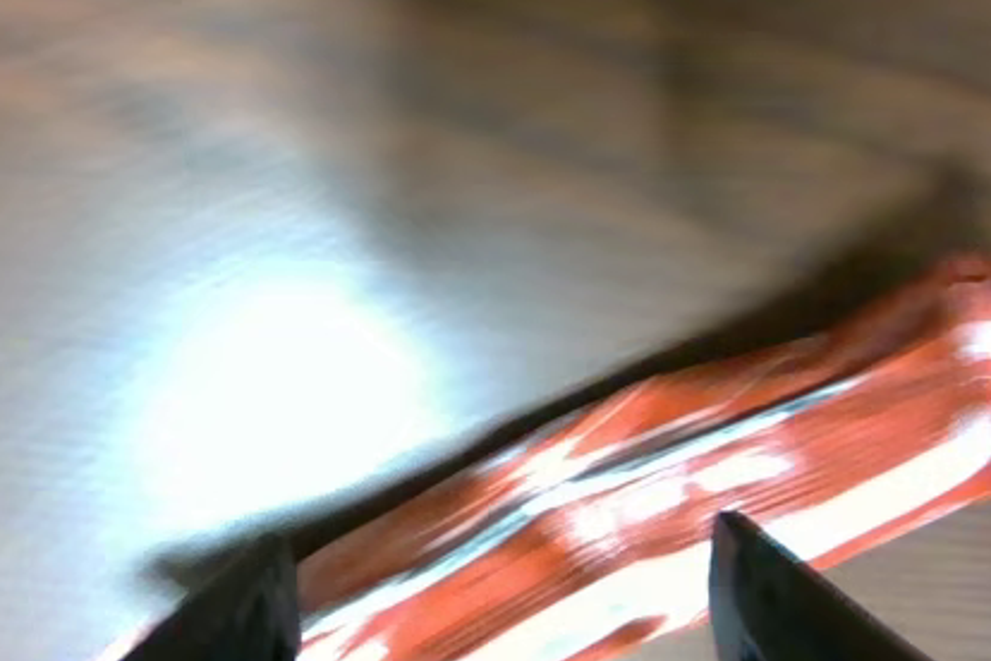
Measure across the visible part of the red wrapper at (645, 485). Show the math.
True size: about 4.6 cm
Endpoints: (611, 399), (700, 619)
Size in the image = sqrt((700 - 611)^2 + (619 - 399)^2) = 237 px
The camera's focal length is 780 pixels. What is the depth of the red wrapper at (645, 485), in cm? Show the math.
Distance from the camera = focal length * true size / size in the image = 780 * 4.6 / 237 = 15.1 cm
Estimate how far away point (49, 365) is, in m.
0.14
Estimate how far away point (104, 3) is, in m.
0.12
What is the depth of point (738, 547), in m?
0.08
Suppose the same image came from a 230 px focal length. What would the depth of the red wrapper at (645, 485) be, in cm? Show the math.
Distance from the camera = focal length * true size / size in the image = 230 * 4.6 / 237 = 4.5 cm
